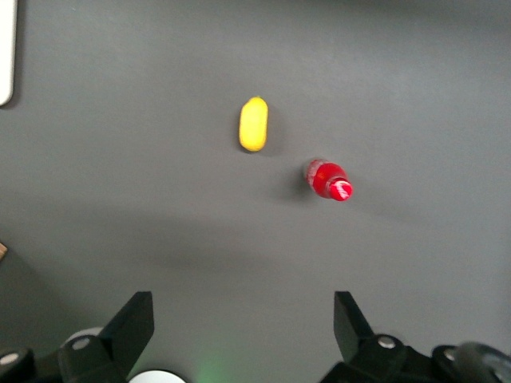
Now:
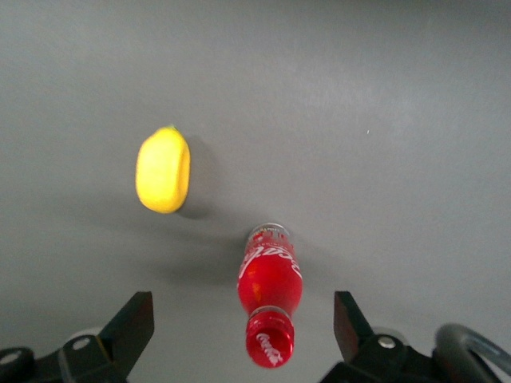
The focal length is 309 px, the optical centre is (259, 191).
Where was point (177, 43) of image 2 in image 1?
[257, 43]
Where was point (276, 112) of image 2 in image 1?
[320, 86]
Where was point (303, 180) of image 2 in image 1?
[337, 128]
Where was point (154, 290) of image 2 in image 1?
[243, 204]
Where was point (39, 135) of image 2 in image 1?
[169, 106]
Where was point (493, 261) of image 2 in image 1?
[459, 177]
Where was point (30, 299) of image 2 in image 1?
[163, 213]
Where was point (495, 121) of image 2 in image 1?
[458, 86]
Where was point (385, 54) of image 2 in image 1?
[388, 46]
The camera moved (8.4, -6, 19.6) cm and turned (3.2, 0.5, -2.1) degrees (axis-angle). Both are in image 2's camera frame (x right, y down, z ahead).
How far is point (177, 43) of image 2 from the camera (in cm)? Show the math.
Match in image 1: (257, 43)
Lens distortion: small
Corrected for the turn = (257, 43) rotated by (-3.2, -0.5, 2.1) degrees = (259, 64)
Shift in x = 259 - 177 = 82 px
Pixels from centre = 259 - 259 = 0 px
Depth = (focal length * move right - pixels from centre * move ahead) / shift = (309 * 8.4 - 0 * 19.6) / 82 = (2595.6 - 0) / 82 = 2595.6 / 82 = 31.7 cm
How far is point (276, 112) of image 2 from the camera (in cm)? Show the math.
Match in image 1: (320, 86)
Lens distortion: small
Corrected for the turn = (320, 86) rotated by (-3.2, -0.5, 2.1) degrees = (320, 107)
Shift in x = 320 - 276 = 44 px
Pixels from centre = 320 - 259 = 61 px
Depth = (focal length * move right - pixels from centre * move ahead) / shift = (309 * 8.4 - 61 * 19.6) / 44 = (2595.6 - 1195.6) / 44 = 1400 / 44 = 31.8 cm
